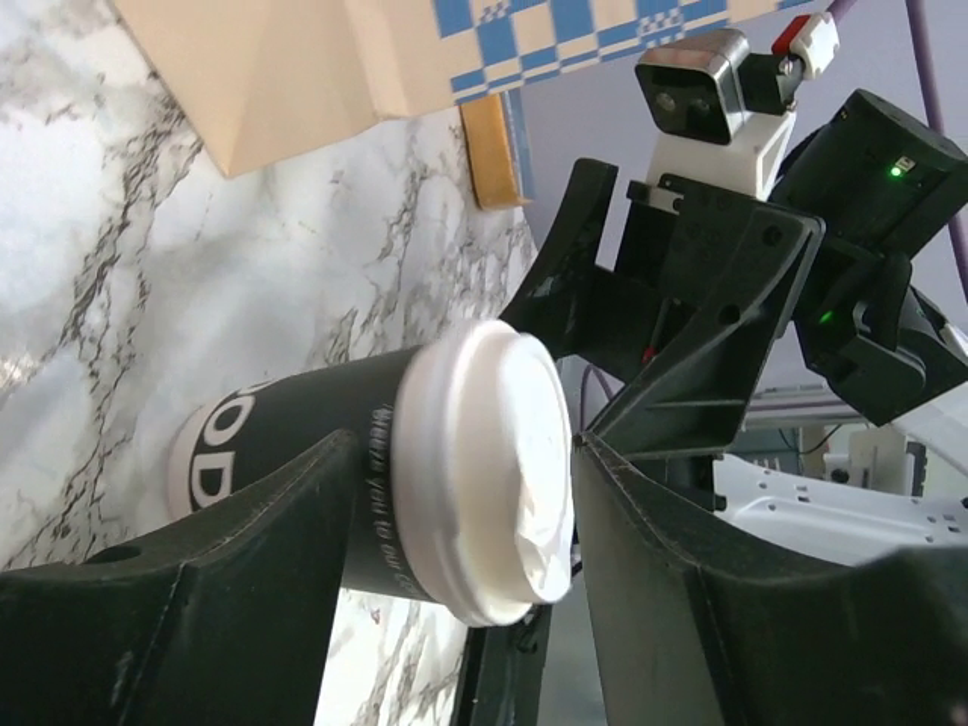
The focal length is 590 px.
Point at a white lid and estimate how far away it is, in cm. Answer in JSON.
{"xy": [481, 430], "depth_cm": 14.5}
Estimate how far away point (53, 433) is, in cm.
16.2
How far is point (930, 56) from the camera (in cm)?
45.9
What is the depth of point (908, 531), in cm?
41.8
